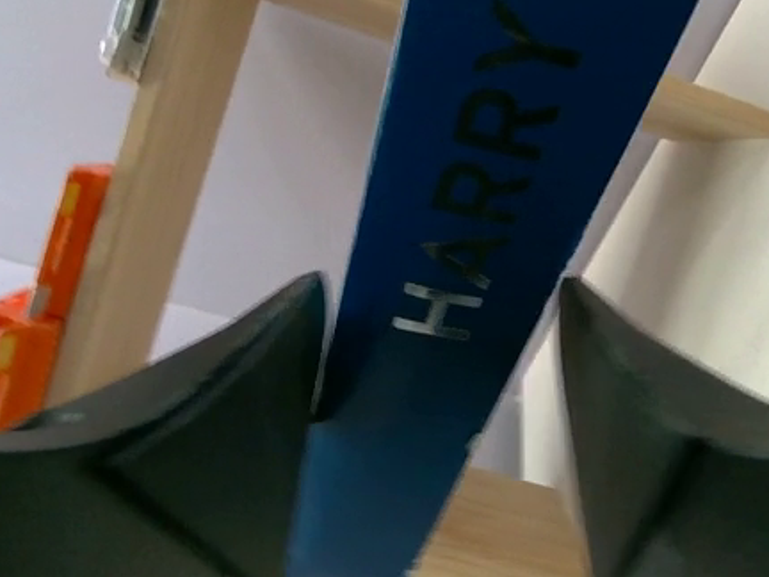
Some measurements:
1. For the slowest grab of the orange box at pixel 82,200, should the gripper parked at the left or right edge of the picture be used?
right
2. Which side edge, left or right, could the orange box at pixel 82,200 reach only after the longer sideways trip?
right
